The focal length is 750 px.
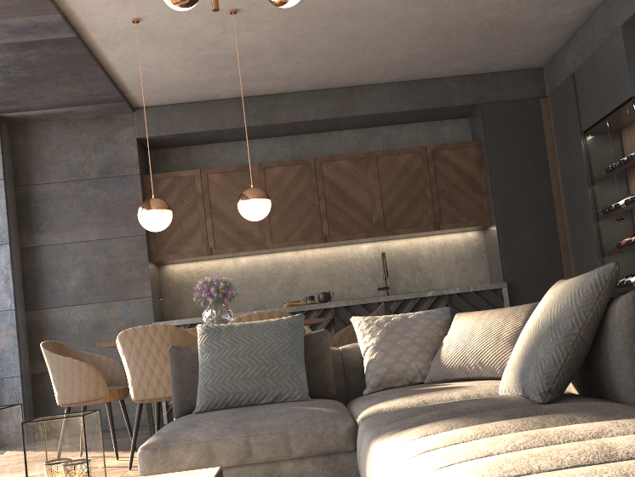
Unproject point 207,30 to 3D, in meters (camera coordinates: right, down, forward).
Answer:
(-0.84, -1.58, 5.84)

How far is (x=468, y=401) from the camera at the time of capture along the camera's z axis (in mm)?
2497

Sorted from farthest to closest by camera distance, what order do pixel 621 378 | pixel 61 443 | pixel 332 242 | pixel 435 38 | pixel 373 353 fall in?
pixel 332 242 > pixel 435 38 > pixel 373 353 > pixel 621 378 > pixel 61 443

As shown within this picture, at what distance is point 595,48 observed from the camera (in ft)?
20.8

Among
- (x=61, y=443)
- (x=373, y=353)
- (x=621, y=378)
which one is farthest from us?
(x=373, y=353)

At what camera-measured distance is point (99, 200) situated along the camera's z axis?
7.31 m

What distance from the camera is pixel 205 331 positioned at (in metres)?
3.59

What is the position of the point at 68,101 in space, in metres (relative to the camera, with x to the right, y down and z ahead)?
(-2.25, -1.23, 6.93)

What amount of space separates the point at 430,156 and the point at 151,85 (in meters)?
2.76

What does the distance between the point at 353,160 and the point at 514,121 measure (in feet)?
5.38

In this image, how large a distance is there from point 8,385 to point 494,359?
505cm

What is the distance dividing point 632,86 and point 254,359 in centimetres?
399

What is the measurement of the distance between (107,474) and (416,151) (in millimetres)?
4529

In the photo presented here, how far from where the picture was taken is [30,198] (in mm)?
7303

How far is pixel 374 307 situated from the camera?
716 cm

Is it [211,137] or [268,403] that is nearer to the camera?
[268,403]

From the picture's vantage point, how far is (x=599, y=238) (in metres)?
6.63

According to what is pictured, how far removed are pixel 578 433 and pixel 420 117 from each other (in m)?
6.41

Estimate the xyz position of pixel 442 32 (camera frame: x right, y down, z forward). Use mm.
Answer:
(1050, -1724, 6392)

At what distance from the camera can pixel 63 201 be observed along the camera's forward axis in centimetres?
730

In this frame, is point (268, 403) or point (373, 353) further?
point (373, 353)

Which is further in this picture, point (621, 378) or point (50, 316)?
point (50, 316)

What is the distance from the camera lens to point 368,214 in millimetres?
7495
